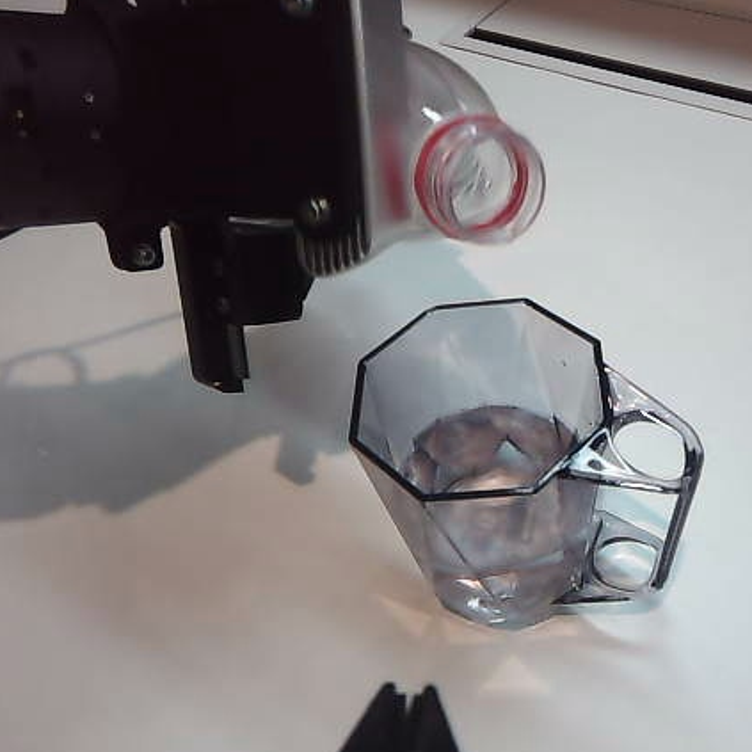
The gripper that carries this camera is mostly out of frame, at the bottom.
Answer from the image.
The axial distance from the jaws to the mug is 190 millimetres.
Laterally, the mug lies away from the gripper tips by 6 millimetres right.
